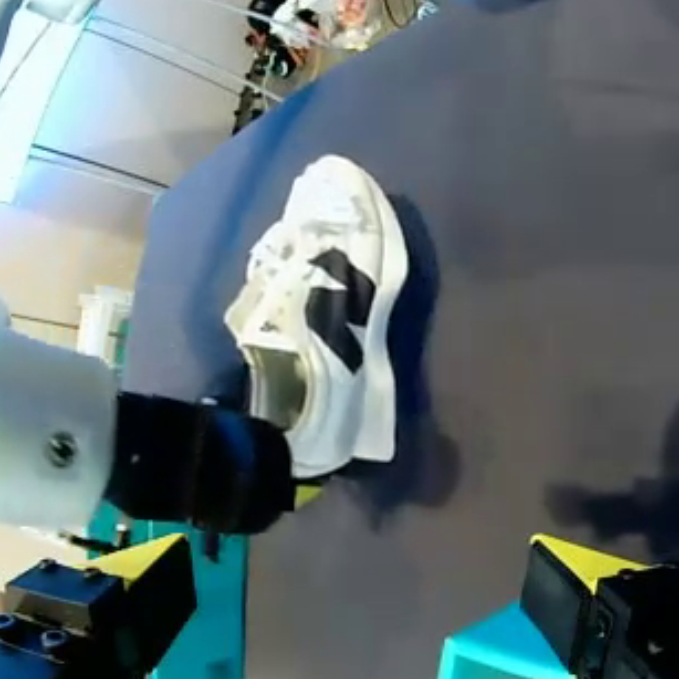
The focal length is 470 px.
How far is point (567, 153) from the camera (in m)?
0.346
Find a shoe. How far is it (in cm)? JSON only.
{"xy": [308, 321], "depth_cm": 33.7}
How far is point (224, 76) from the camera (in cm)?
233.8
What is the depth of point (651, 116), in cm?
29.0
